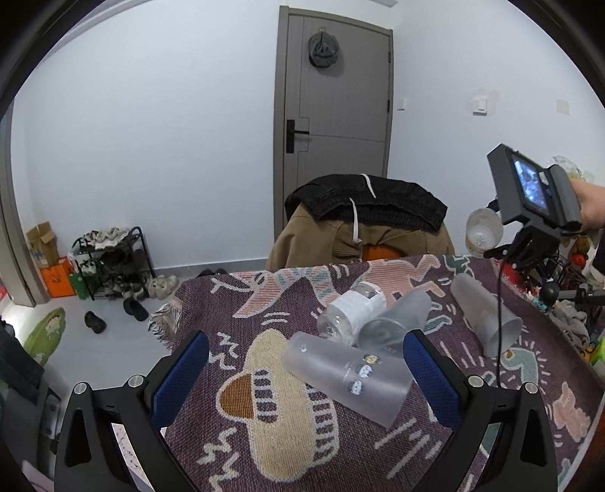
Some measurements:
Prompt: Which is nearer in depth, pixel (x=190, y=226) or pixel (x=417, y=438)?
Response: Pixel (x=417, y=438).

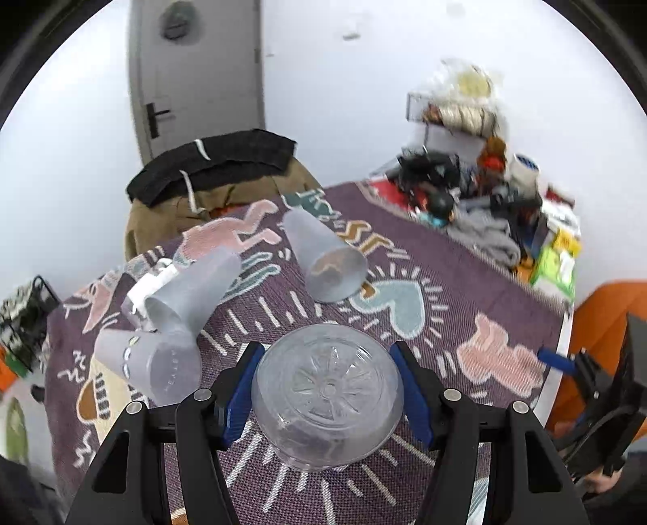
Prompt: Which is nearer in depth, pixel (x=261, y=324) or pixel (x=176, y=141)?
Response: Pixel (x=261, y=324).

